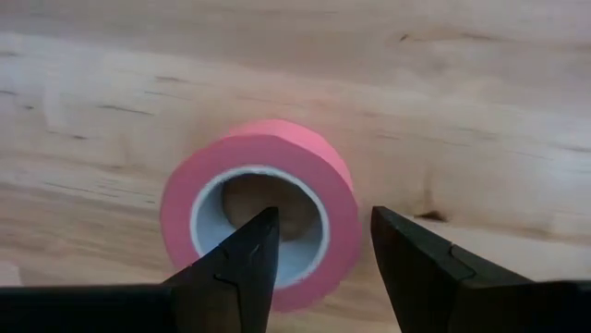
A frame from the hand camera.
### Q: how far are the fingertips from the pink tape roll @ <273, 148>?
Roughly 0.039 metres.

